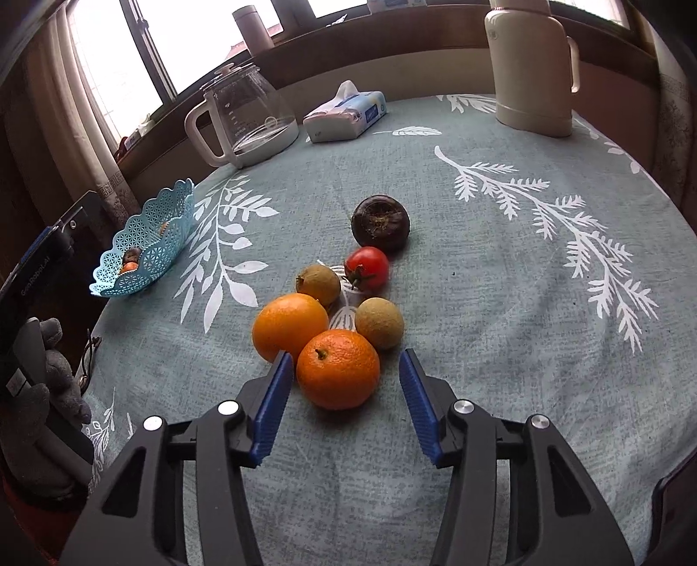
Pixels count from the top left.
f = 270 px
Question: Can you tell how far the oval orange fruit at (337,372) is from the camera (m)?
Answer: ~0.109 m

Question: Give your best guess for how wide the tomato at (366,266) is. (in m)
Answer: ~0.027 m

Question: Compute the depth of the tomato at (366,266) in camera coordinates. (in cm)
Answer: ~15.8 cm

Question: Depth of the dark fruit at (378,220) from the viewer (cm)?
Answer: ~17.9 cm

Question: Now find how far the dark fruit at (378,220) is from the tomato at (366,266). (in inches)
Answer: ~1.6 in

